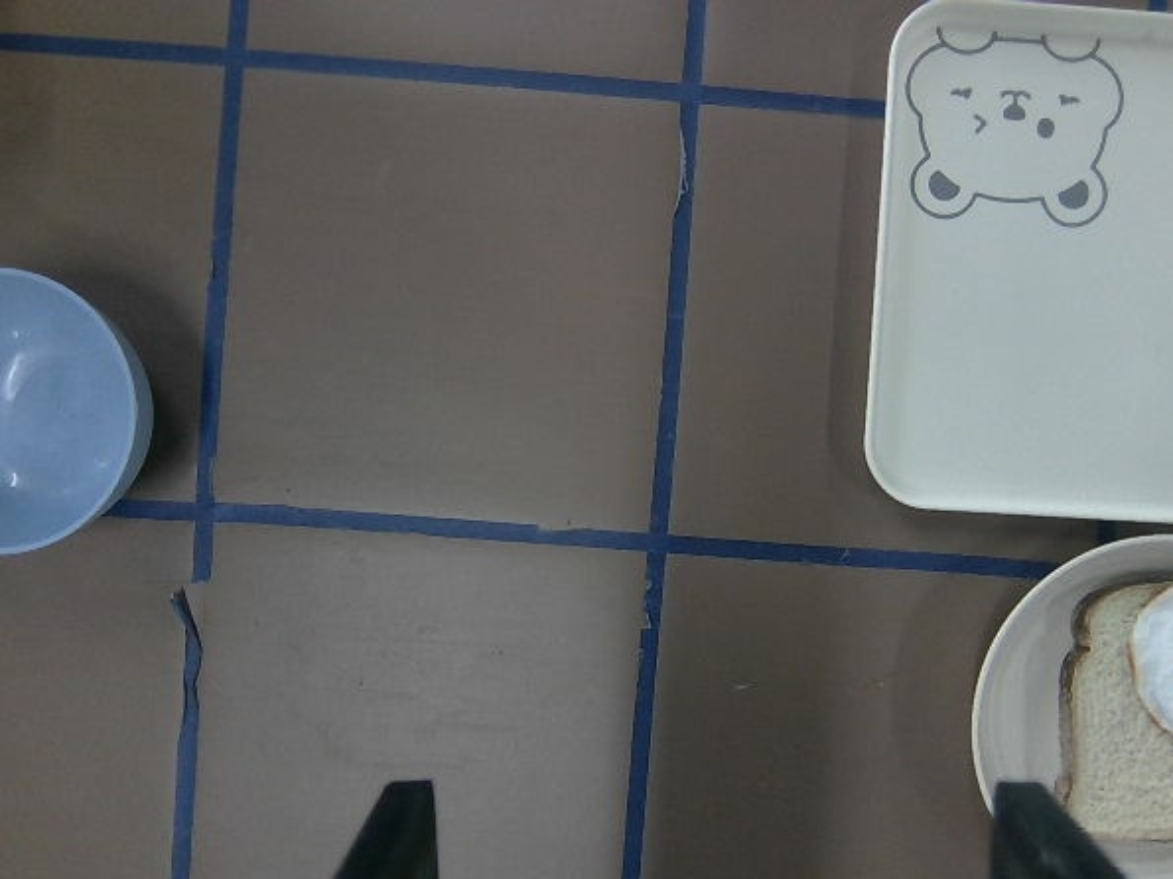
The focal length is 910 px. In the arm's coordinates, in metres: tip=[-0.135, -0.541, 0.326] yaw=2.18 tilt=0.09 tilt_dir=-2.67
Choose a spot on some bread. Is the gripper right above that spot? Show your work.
Bread: pixel (1136, 783)
Spot straight below the gripper: (653, 573)
Gap right in the image ≈ 0.251 m
Gap up in the image ≈ -0.112 m
Image right, in the arm's axes = (cos(yaw), sin(yaw)) = (cos(2.18), sin(2.18)) = (-0.572, 0.820)
Image up, in the arm's axes = (-sin(yaw), cos(yaw)) = (-0.820, -0.572)
Move = gap right × image right + gap up × image up = 0.251 × (-0.572, 0.820) + (-0.112) × (-0.820, -0.572) = (-0.052, 0.270) m
Target = tip + move = (-0.135, -0.541) + (-0.052, 0.270) = (-0.187, -0.271) m
Distance to move = √((-0.052)² + 0.270²) = 0.275 m
Lined up (within 0.02 m)? 0.275 ≥ 0.02, so no
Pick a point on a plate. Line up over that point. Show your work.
Plate: pixel (1018, 684)
Spot straight below the gripper: (653, 573)
Gap right in the image ≈ 0.194 m
Gap up in the image ≈ -0.062 m
Image right, in the arm's axes = (cos(yaw), sin(yaw)) = (cos(2.18), sin(2.18)) = (-0.572, 0.820)
Image up, in the arm's axes = (-sin(yaw), cos(yaw)) = (-0.820, -0.572)
Move = gap right × image right + gap up × image up = 0.194 × (-0.572, 0.820) + (-0.062) × (-0.820, -0.572) = (-0.060, 0.195) m
Target = tip + move = (-0.135, -0.541) + (-0.060, 0.195) = (-0.195, -0.346) m
Distance to move = √((-0.060)² + 0.195²) = 0.204 m
Lined up to begin with (within 0.02 m)? 0.204 ≥ 0.02, so no
